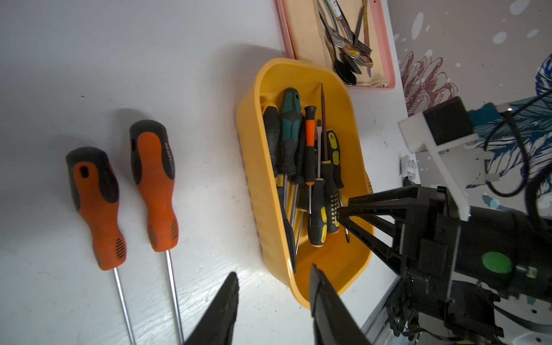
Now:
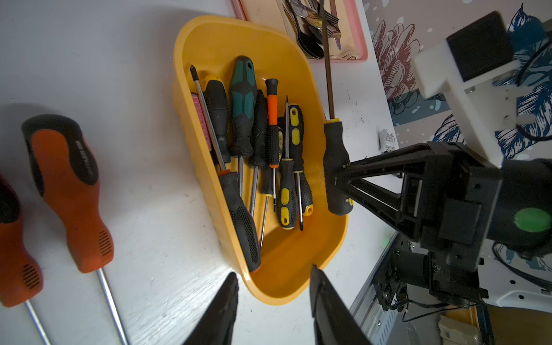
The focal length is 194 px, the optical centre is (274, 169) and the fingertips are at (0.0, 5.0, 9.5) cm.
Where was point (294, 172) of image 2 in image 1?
[326, 191]
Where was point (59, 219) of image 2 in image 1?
[145, 204]
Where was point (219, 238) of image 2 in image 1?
[261, 241]
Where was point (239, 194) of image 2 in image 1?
[283, 206]
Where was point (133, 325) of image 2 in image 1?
[183, 304]
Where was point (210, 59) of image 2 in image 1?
[269, 89]
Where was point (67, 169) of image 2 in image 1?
[159, 165]
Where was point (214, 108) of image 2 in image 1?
[269, 130]
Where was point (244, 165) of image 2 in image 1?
[287, 182]
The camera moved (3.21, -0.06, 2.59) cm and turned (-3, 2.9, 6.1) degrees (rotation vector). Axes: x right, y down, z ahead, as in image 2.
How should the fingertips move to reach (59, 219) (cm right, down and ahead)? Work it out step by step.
Same point in image 1: (145, 204)
Lens distortion: small
Without the rotation = (145, 204) rotated by (3, -2.9, -6.1) degrees = (136, 209)
Disparity in x = 136 - 59 = 77 px
Pixels from centre = 136 - 274 = -138 px
Depth = (focal length × move right - pixels from centre × move ahead) / disparity = (194 × 3.21 - (-138) × 2.59) / 77 = (622.74 - (-357.42)) / 77 = 980.16 / 77 = 12.7 cm
Right of the camera ≈ -14.1 cm
Down from the camera ≈ 3.1 cm
Offset = (right, down, depth) - fingertips = (-14.1, 3.1, 12.7) - (0.0, 5.0, 9.5) = (-14.1, -1.9, 3.2) cm
Is that point where the fingertips would close? no
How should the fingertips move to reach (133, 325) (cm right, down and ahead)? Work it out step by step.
Same point in image 1: (183, 304)
Lens distortion: small
Without the rotation = (183, 304) rotated by (3, -2.9, -6.1) degrees = (189, 301)
Disparity in x = 189 - 133 = 56 px
Pixels from centre = 189 - 274 = -85 px
Depth = (focal length × move right - pixels from centre × move ahead) / disparity = (194 × 3.21 - (-85) × 2.59) / 56 = (622.74 - (-220.15)) / 56 = 842.89 / 56 = 15.1 cm
Right of the camera ≈ -11.0 cm
Down from the camera ≈ 11.5 cm
Offset = (right, down, depth) - fingertips = (-11.0, 11.5, 15.1) - (0.0, 5.0, 9.5) = (-11.0, 6.5, 5.6) cm
Is that point where the fingertips would close? no
